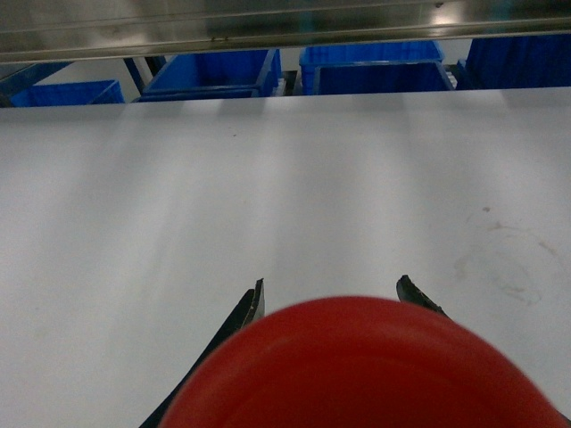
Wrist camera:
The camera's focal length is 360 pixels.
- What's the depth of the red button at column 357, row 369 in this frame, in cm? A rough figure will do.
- The distance between the lens and the red button at column 357, row 369 is 7 centimeters.
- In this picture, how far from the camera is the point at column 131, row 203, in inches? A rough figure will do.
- The distance from the camera to the point at column 131, row 203 is 14 inches.
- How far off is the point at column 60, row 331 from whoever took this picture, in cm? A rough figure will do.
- From the lens, the point at column 60, row 331 is about 27 centimeters away.
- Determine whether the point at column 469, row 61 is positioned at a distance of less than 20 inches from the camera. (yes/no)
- No.
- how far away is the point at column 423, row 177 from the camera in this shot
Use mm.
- From the lens, the point at column 423, row 177 is about 336 millimeters away.
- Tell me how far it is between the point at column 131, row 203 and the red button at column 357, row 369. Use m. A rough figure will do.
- From the point at column 131, row 203 to the red button at column 357, row 369 it is 0.33 meters.
